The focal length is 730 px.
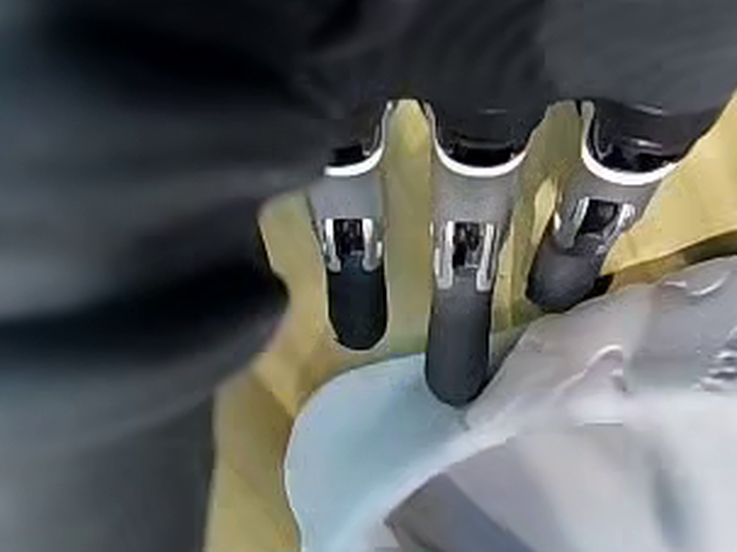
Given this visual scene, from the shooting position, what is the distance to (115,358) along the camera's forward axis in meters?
0.048

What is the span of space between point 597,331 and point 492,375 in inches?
1.07

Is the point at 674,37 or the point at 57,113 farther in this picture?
the point at 674,37

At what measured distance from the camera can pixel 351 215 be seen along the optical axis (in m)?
0.145

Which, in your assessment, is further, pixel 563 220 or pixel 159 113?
pixel 563 220

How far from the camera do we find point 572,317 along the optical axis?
0.150 meters

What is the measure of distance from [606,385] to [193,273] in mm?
97

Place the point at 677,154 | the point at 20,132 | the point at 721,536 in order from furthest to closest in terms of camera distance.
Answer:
the point at 721,536 > the point at 677,154 > the point at 20,132

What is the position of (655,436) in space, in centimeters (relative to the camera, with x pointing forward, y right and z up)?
(13.3, 5.4, -3.0)

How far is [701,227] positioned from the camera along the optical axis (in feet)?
0.524

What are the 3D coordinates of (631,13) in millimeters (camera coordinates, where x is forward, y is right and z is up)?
(68, 24, 23)

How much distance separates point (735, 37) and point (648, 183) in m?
0.044

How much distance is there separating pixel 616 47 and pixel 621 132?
36mm

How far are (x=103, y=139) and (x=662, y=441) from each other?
119 millimetres

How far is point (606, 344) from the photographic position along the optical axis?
137 mm

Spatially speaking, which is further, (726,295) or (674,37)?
(726,295)

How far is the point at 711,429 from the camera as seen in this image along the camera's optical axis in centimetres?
12.4

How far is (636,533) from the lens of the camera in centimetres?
14.4

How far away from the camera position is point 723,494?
0.129 metres

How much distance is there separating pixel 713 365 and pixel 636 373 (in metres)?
0.013

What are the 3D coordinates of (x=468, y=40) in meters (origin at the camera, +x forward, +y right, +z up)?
(0.069, 0.009, 0.021)

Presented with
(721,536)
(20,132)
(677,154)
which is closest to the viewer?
(20,132)

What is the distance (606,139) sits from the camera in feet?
0.365
